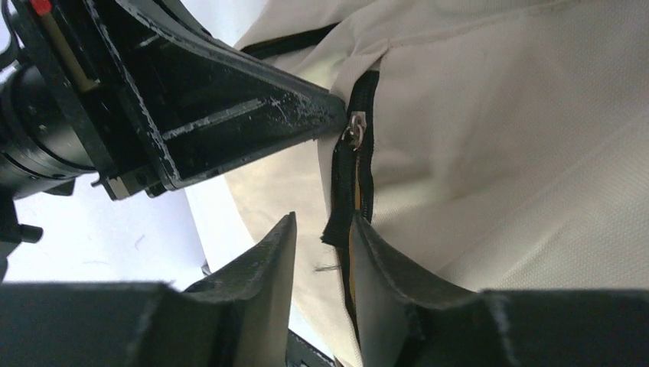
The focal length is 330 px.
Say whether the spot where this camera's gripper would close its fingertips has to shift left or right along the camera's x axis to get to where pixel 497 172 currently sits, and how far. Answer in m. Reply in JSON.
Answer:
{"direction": "right", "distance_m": 0.069}

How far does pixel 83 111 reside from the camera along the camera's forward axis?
0.130 meters

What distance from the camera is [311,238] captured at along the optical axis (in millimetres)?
253

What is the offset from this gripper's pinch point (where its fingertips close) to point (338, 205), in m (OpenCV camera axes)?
(0.007, -0.006, 0.012)

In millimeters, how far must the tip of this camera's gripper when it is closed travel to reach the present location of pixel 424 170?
52

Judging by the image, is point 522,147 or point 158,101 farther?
point 158,101

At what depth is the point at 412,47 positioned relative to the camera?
0.480 feet

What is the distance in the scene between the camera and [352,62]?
16.4 centimetres

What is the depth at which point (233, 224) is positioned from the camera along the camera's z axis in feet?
1.835

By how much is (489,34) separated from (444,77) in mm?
22

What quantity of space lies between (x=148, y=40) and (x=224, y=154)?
5.6 cm

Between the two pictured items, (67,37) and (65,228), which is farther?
(65,228)

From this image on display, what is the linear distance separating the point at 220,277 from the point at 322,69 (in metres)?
0.140

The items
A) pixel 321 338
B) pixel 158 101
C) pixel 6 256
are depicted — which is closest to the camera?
pixel 158 101

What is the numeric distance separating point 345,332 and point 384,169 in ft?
0.480

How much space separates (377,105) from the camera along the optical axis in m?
0.162

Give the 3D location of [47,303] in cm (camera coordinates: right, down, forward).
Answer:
(-2.8, 1.2, 3.2)

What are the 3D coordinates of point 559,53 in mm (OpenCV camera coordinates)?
(76, -42, 106)

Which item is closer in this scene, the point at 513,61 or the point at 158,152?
the point at 513,61

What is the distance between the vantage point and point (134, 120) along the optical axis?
0.461ft

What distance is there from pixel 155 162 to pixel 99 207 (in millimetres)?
705

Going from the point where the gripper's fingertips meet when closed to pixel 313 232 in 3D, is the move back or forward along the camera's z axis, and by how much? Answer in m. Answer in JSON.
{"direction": "forward", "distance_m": 0.099}

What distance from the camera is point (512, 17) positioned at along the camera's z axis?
115mm

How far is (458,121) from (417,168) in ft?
0.093

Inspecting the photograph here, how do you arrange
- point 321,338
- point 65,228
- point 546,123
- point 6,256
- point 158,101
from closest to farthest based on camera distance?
point 546,123
point 158,101
point 6,256
point 321,338
point 65,228

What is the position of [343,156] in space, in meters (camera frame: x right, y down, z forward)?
(0.008, -0.013, 0.158)

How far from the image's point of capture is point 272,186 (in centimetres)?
27.3
